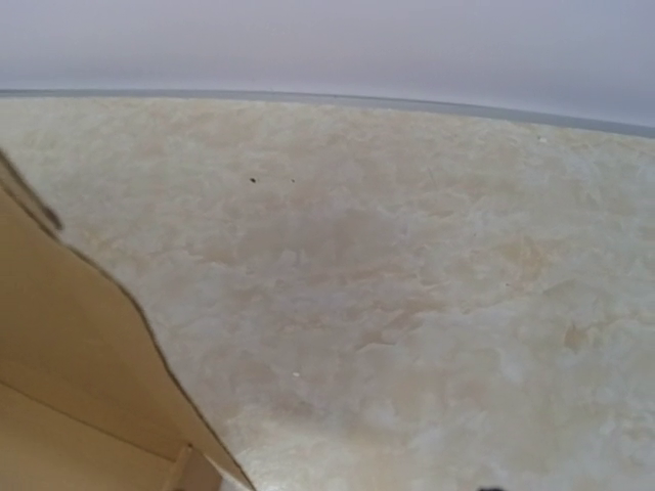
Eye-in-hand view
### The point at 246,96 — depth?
Roughly 567 mm from the viewpoint.

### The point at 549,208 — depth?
Roughly 412 mm from the viewpoint.

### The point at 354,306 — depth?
Roughly 372 mm from the viewpoint.

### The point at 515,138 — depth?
Roughly 471 mm from the viewpoint.

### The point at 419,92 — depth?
Roughly 534 mm from the viewpoint.

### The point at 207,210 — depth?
Roughly 451 mm from the viewpoint.

